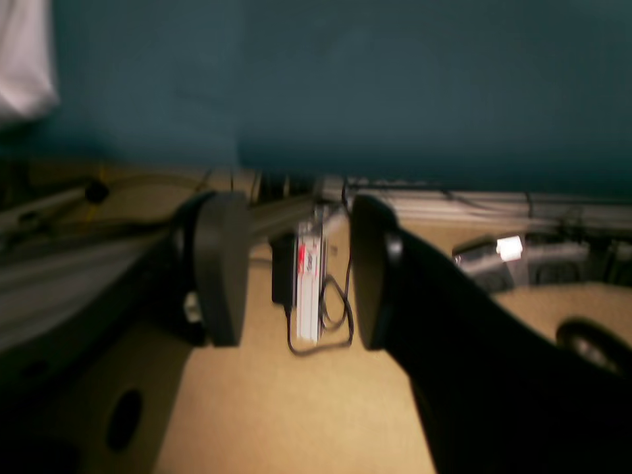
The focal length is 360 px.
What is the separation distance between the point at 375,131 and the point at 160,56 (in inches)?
4.61

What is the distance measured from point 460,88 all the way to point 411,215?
65.1cm

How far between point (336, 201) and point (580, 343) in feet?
1.885

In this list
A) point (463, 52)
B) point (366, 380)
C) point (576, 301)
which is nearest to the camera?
point (463, 52)

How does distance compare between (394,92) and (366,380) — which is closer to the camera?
(394,92)

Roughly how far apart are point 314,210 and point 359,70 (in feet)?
2.138

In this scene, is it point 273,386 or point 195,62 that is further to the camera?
point 273,386

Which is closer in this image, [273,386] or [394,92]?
[394,92]

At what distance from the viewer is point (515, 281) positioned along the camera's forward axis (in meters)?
0.780

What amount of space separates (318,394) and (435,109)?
1010 millimetres

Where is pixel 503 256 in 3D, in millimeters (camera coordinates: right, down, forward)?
(390, 41, 773)

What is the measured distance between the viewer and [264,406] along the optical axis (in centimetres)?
112.1

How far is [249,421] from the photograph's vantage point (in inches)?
45.61

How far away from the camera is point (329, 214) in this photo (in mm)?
847

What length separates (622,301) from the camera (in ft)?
2.445

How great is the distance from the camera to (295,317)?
1008 mm

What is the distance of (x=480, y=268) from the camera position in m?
0.787

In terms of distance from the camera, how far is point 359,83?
177 mm

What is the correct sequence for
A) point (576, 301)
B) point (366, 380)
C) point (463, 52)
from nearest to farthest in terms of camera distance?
point (463, 52) < point (576, 301) < point (366, 380)

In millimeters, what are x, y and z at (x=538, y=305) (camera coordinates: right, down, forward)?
(477, 147, 799)

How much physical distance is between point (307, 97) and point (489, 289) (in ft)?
2.443

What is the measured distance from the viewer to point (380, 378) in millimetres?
963

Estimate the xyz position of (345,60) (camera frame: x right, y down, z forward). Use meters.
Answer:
(0.014, -0.085, 0.176)
